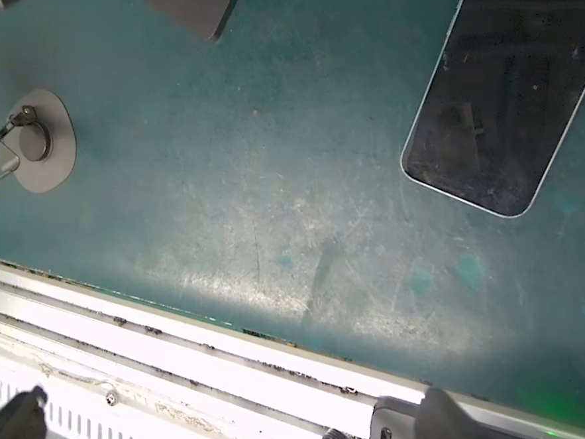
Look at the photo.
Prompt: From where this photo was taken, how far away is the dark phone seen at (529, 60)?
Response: 25.0 cm

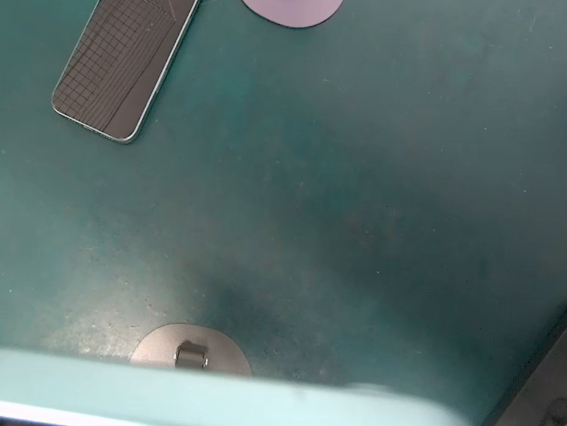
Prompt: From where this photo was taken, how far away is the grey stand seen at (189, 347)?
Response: 26.2 cm

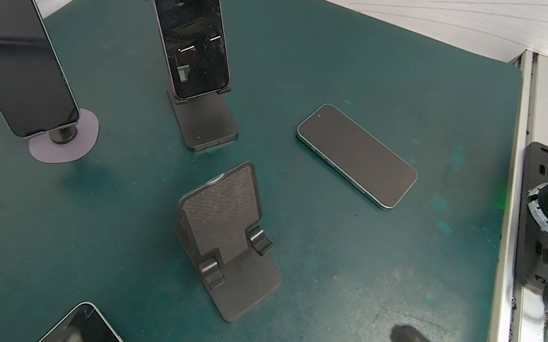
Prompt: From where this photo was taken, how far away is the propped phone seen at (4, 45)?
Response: 27.3 cm

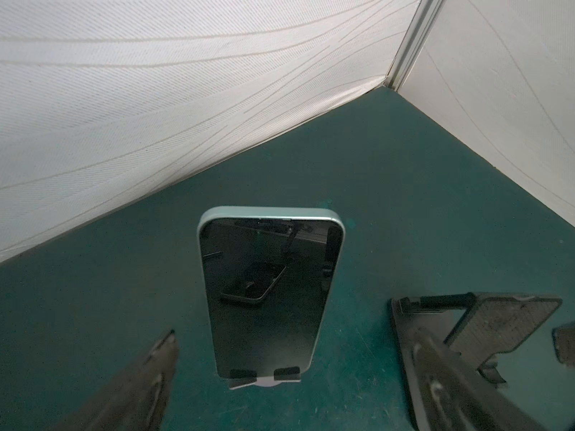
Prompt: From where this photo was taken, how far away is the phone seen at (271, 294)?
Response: 14.0 cm

